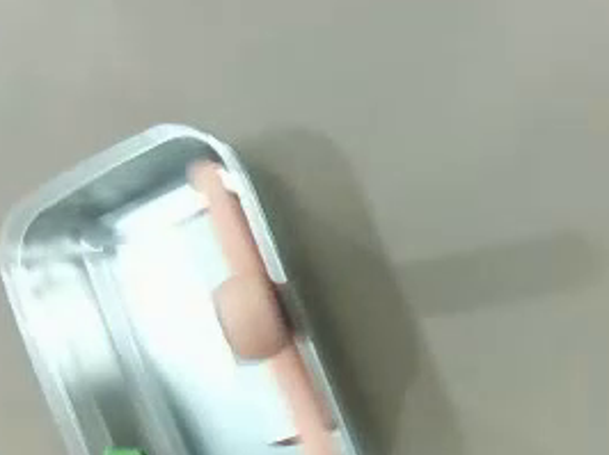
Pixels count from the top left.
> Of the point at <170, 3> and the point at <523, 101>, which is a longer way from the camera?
the point at <170, 3>
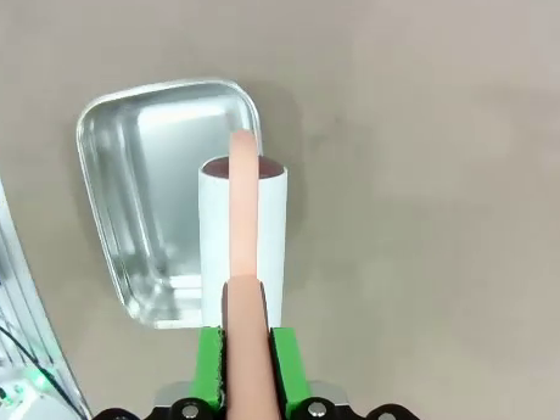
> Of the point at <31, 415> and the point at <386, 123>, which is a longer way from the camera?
the point at <31, 415>
